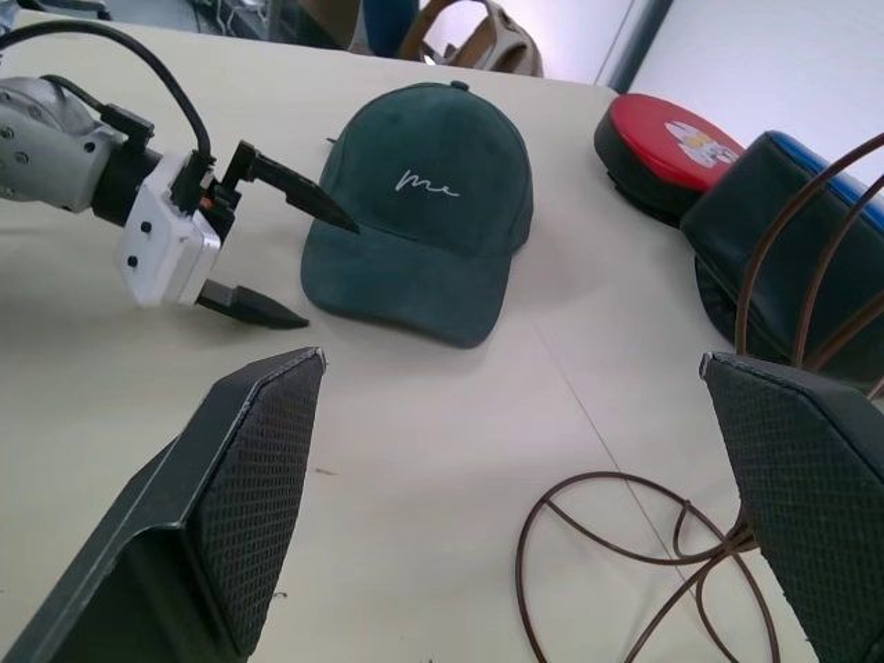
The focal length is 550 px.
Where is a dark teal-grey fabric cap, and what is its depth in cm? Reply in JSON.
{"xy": [428, 166], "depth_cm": 41.1}
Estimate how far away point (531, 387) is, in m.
0.404
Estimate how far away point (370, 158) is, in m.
0.410
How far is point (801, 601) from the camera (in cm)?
7.5
